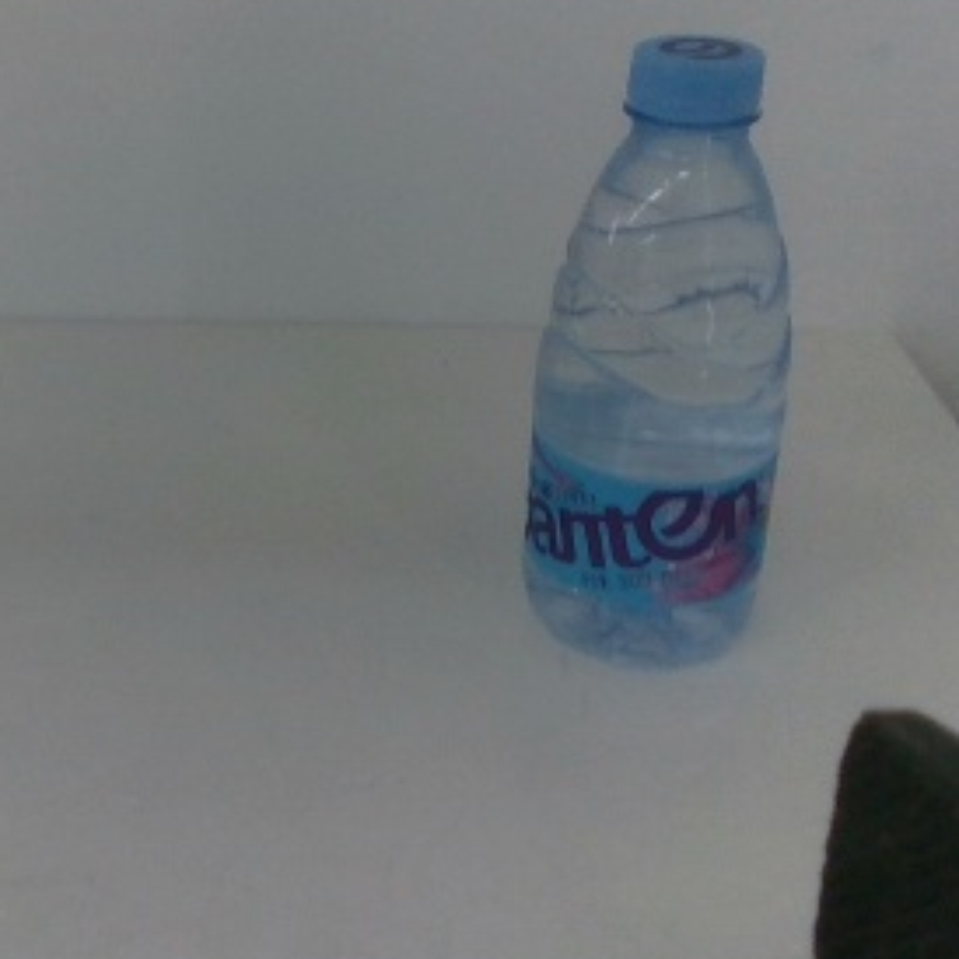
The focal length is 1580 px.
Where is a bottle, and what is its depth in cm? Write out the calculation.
Location: (663, 362)
Edge pixels: (637, 664), (690, 37)
Span in the image = √((690 − 637)² + (664 − 37)²) = 629 px
Actual span ≈ 17.0 cm
Depth = focal length × actual span / span in the image = 1580 × 17.0 / 629 = 42.7 cm
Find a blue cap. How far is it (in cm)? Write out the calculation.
Location: (694, 75)
Edge pixels: (628, 80), (761, 80)
Span in the image = 761 − 628 = 133 px
Actual span ≈ 3.1 cm
Depth = focal length × actual span / span in the image = 1580 × 3.1 / 133 = 36.8 cm
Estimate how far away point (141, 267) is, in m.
0.65
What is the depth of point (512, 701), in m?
0.44
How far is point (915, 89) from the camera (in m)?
0.59
